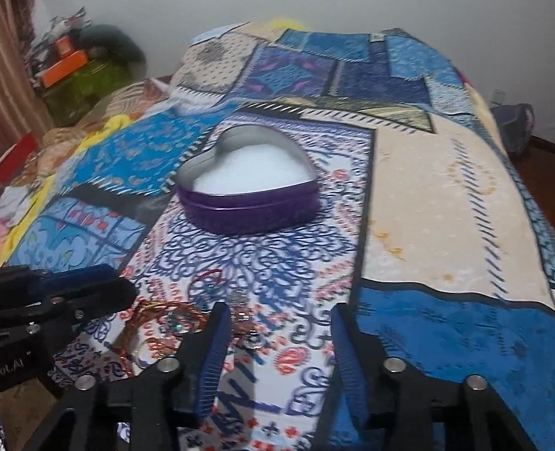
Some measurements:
How much further from the lens than the spot at pixel (96, 179) is the spot at pixel (428, 111)? Answer in millimetres.

The spot at pixel (428, 111) is 72 millimetres farther back.

Say how much deeper the spot at pixel (124, 30) sits than the spot at pixel (331, 305). Answer in millimetres.

Looks like 1138 millimetres.

distance from camera to the spot at pixel (260, 204)? Answer in millimetres.

179 millimetres or so.

Need depth of the spot at pixel (302, 344) from the camera. Answer in millimetres.

Close to 131 millimetres.

In this picture, how far from the camera is the spot at pixel (84, 93)? Answer in millimetres.

1193 millimetres or so.

What's the spatial distance between the spot at pixel (302, 344) and the spot at pixel (331, 305)? Answer in millimetres.

My estimate is 27 millimetres.

From the spot at pixel (260, 204), how far is the spot at pixel (124, 30)? Answer in millimetres.

The distance is about 1911 millimetres.

What's the spatial distance between the spot at pixel (84, 93) and the spot at pixel (428, 111)? Answer in millimetres.

Straight line: 1658 millimetres.

